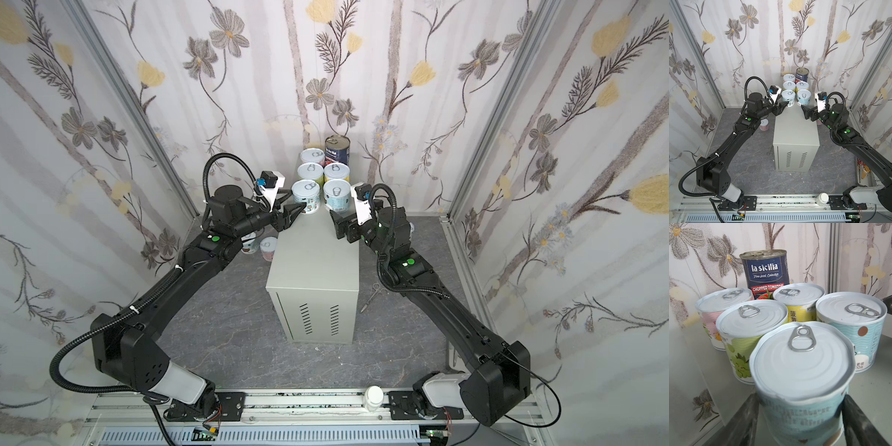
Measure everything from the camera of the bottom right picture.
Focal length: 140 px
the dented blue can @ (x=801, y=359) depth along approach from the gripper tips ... 0.005 metres
